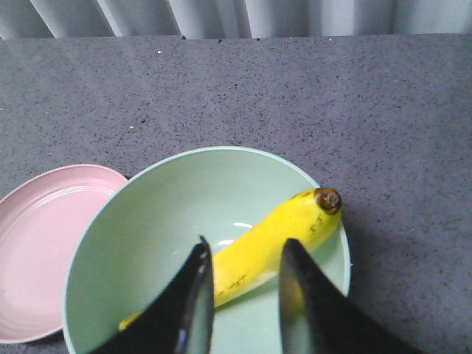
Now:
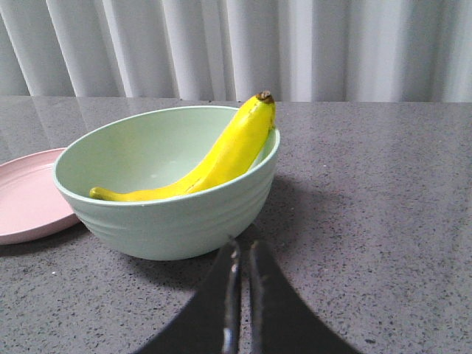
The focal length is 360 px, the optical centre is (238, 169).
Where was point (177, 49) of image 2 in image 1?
out of view
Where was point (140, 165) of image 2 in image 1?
[159, 225]
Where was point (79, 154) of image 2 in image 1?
[84, 255]
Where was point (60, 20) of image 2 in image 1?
out of view
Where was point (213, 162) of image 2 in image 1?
[256, 259]
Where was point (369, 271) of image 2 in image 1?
out of view
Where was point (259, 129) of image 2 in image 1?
[317, 228]
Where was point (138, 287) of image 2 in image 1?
out of view
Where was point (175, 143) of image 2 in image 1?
[197, 190]
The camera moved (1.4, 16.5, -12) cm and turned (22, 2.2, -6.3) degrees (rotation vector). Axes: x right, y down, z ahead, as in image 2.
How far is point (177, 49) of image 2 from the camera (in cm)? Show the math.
In image 1: out of view, so can't triangulate
Depth ~ 74.4 cm
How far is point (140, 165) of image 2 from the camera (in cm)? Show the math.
In image 1: (159, 225)
Lens distortion: small
Without the rotation = (159, 225) rotated by (-22, -2.2, 6.3) degrees = (117, 373)
Disparity in y = 373 - 165 = 208 px
Pixels from centre = 373 - 169 = 204 px
Depth = (focal length * move down - pixels from centre * move ahead) / disparity = (360 * 16.5 - 204 * (-12)) / 208 = (5940 - (-2448)) / 208 = 8388 / 208 = 40.3 cm
